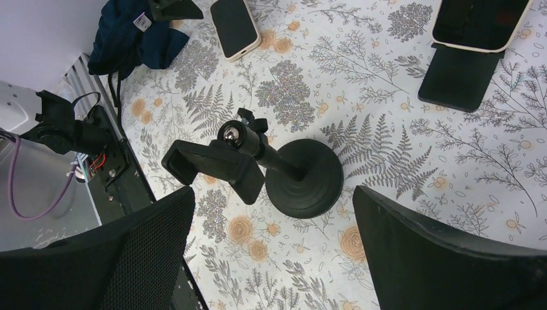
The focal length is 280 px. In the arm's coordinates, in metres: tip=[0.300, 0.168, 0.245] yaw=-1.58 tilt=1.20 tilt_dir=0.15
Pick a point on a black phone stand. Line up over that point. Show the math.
Black phone stand: pixel (302, 180)
Going straight down, the gripper lands at: (349, 220)
Gap right in the image ≈ -0.055 m
Gap up in the image ≈ 0.053 m
Image right, in the arm's axes = (cos(yaw), sin(yaw)) = (cos(-1.58), sin(-1.58)) = (-0.009, -1.000)
Image up, in the arm's axes = (-sin(yaw), cos(yaw)) = (1.000, -0.009)
Move = gap right × image right + gap up × image up = -0.055 × (-0.009, -1.000) + 0.053 × (1.000, -0.009) = (0.053, 0.055) m
Goal = tip + move = (0.300, 0.168) + (0.053, 0.055) = (0.353, 0.223) m
Distance to move = √(0.053² + 0.055²) = 0.076 m
Lined up already (within 0.02 m)? 0.076 ≥ 0.02, so no
